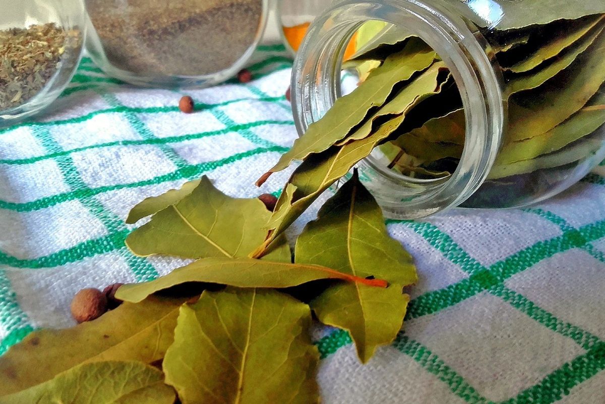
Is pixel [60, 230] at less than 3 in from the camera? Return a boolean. False
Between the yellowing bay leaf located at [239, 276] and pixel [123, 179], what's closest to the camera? The yellowing bay leaf located at [239, 276].
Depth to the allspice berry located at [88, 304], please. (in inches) 6.5 in from the camera.
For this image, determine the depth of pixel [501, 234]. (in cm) About 19.9 cm from the camera.
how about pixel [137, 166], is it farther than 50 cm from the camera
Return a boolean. False
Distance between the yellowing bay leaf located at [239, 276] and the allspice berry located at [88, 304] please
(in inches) approx 1.4 in
